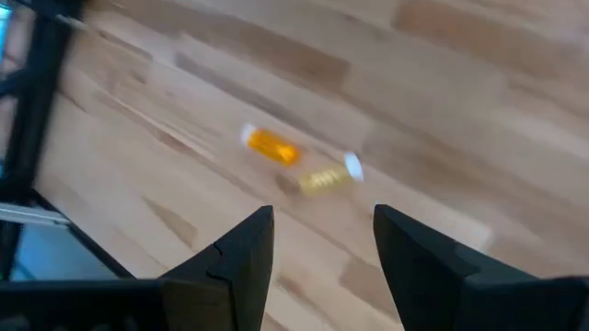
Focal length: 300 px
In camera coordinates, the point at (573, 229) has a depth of 249mm.
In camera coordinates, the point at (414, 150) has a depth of 292mm.
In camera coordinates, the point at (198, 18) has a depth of 379mm.
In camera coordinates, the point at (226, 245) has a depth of 74mm.
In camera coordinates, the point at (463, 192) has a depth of 278mm.
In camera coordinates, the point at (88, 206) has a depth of 480mm.
